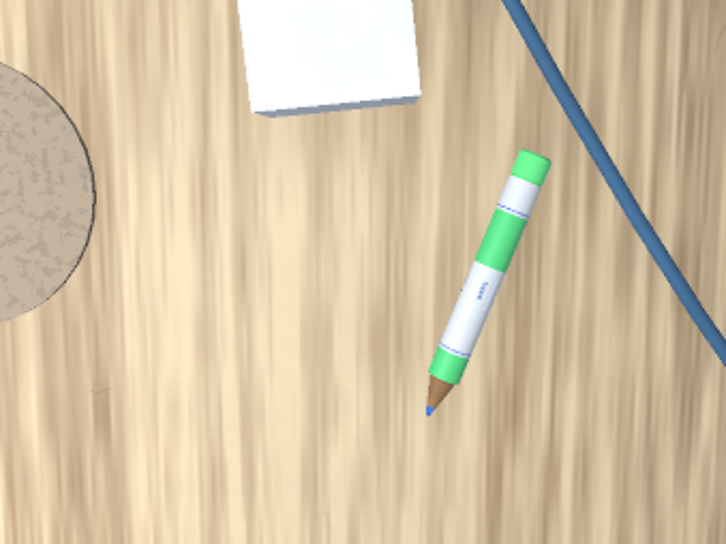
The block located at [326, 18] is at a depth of 286 mm.
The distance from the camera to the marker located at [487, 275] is 335 mm.
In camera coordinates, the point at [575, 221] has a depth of 345 mm.
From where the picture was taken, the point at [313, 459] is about 359 mm away.
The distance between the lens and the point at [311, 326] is 352 mm.
